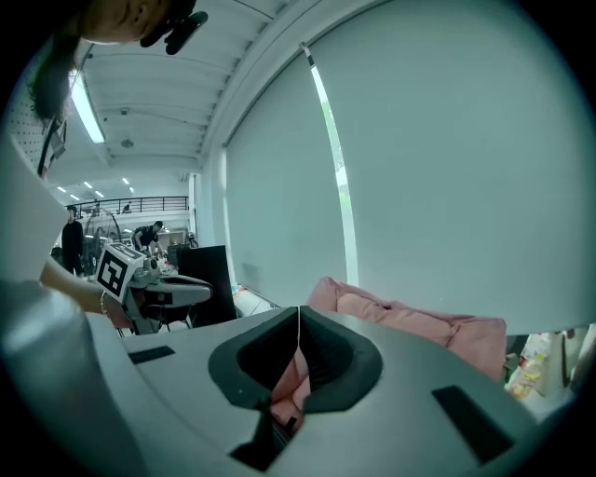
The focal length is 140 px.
- dist the point at <406, 148> to the point at <231, 166> (feet): 6.3
- Euclidean distance the point at <219, 140> to the point at <270, 215> (feet): 5.8
- straight-line distance the point at <420, 190> to the point at <256, 200> (feet): 3.8
- range delta the point at <270, 215> minus the point at <406, 148> (feet): 2.2
- the point at <219, 140> distance to camera (feet): 5.7
- sensor-to-point at <220, 239> distance (feet): 5.9
- distance camera to the point at <231, 166> (feet): 5.5
